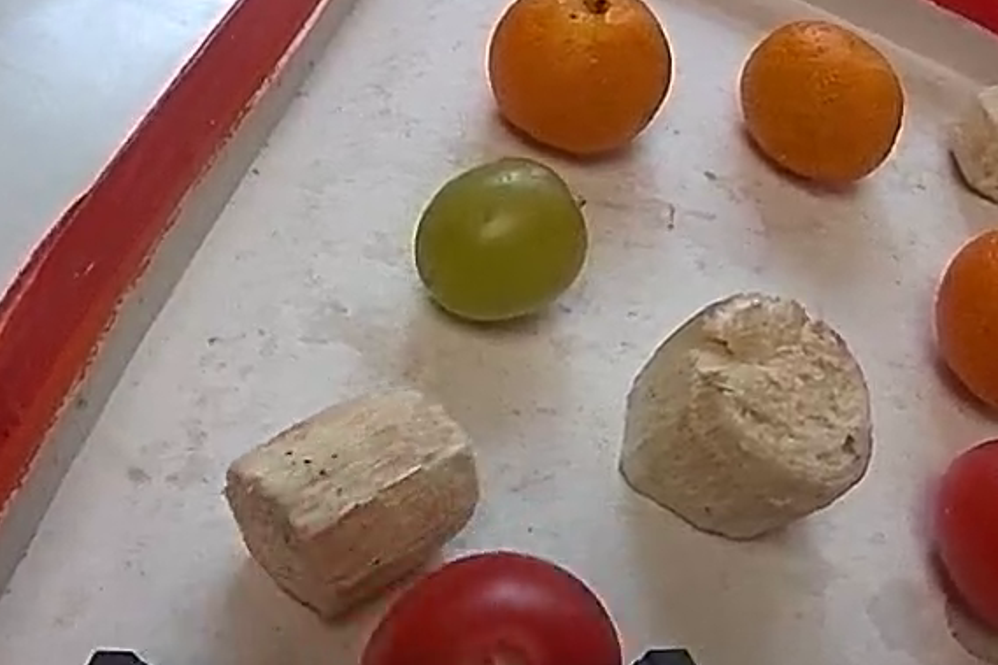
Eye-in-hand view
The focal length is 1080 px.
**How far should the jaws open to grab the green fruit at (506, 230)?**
Roughly 2.8 cm.

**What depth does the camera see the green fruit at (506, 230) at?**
Roughly 16.6 cm.

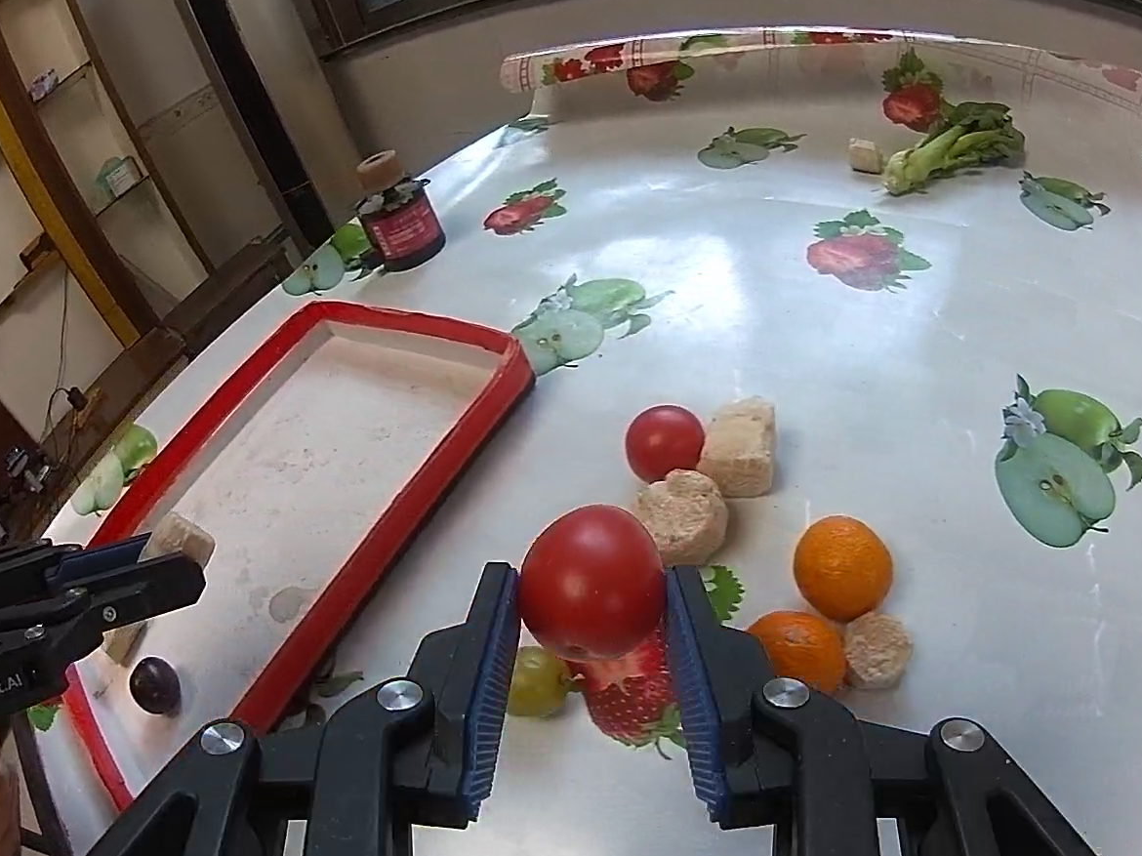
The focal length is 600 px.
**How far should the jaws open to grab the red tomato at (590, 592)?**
Roughly 2.8 cm.

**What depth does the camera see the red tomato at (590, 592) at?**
Roughly 10.6 cm.

